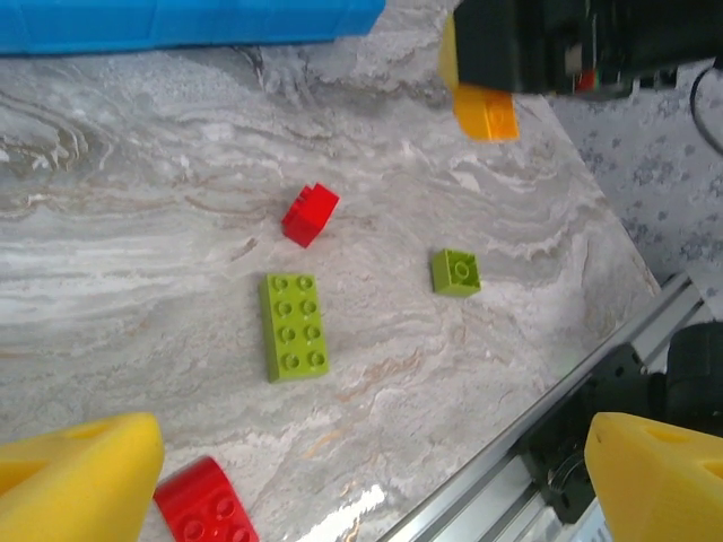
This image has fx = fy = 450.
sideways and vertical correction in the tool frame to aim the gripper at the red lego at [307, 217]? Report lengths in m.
0.042 metres left, then 0.020 metres down
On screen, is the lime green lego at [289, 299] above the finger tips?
yes
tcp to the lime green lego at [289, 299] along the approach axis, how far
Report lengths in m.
approx. 0.168 metres
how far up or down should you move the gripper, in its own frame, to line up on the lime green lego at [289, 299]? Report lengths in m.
0.061 metres down
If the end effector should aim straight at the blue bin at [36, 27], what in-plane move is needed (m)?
0.183 metres left, then 0.088 metres up
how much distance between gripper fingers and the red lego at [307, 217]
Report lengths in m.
approx. 0.209 metres
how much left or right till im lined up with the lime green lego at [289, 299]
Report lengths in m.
0.050 metres left
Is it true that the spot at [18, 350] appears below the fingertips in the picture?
no
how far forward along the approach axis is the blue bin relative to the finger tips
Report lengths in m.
approx. 0.201 metres
